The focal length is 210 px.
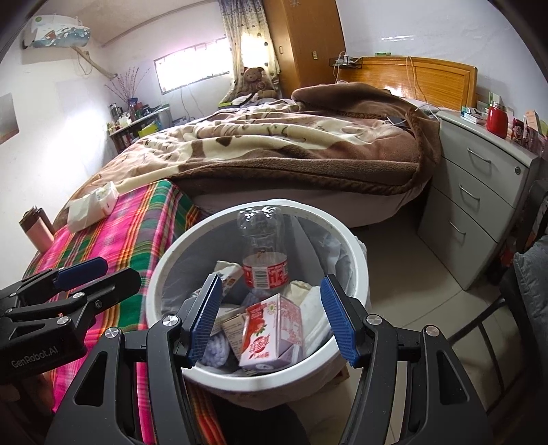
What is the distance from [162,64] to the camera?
69.90 inches

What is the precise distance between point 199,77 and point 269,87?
89.5 cm

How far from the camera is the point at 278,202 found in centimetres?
28.8

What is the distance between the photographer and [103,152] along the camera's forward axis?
66.27 inches

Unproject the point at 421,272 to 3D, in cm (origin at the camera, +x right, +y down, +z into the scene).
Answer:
(61.2, 18.1, 67.3)

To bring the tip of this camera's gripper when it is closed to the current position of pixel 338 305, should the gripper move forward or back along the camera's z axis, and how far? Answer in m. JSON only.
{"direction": "back", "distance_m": 0.041}

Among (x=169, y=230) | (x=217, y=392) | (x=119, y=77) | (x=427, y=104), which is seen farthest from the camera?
(x=119, y=77)

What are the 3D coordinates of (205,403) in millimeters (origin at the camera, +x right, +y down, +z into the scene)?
(-72, 200, 169)

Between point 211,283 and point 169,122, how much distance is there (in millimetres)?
2655

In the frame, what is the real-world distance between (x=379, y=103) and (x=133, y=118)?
2.61 m

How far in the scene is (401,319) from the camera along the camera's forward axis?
565 millimetres

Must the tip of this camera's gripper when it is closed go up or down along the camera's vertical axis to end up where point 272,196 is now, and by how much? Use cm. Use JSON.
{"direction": "up", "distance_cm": 11.4}

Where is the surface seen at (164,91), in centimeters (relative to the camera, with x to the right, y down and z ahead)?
(-130.0, -170.9, 200.7)

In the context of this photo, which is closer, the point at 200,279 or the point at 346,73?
the point at 200,279

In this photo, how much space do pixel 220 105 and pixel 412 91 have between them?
195.3 centimetres

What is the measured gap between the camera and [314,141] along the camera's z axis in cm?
61.9

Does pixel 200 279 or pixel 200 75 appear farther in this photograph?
pixel 200 75

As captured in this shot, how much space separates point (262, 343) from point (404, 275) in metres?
0.75

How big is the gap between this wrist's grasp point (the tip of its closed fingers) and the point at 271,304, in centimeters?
8.4

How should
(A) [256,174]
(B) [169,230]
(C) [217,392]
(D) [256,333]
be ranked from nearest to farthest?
(C) [217,392] < (D) [256,333] < (B) [169,230] < (A) [256,174]

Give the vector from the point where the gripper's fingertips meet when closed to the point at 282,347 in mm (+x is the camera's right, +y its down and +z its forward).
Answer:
(11, 66, 30)

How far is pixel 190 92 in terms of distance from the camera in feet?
6.94

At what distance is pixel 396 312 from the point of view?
591mm

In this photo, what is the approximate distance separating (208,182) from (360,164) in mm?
399

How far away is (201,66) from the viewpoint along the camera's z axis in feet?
6.38

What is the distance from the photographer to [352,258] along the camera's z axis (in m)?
0.20

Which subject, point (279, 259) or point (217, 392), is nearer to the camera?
point (217, 392)
